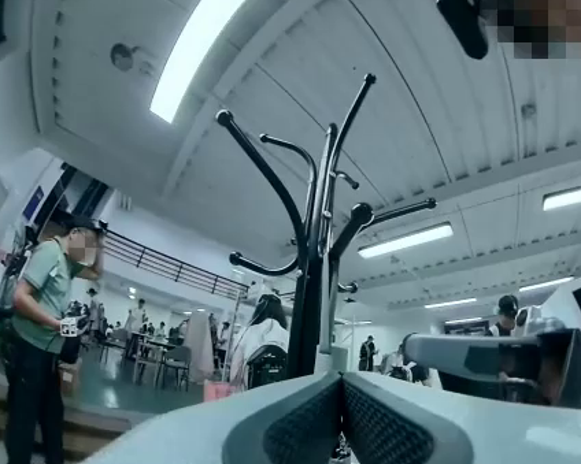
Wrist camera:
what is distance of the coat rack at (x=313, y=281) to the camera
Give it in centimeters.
25.8
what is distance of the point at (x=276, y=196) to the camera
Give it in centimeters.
249.0
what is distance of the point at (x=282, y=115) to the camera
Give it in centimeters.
165.6
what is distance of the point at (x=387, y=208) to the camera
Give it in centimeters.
222.3
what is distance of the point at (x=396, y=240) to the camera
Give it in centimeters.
212.7
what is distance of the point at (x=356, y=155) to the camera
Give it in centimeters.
180.6
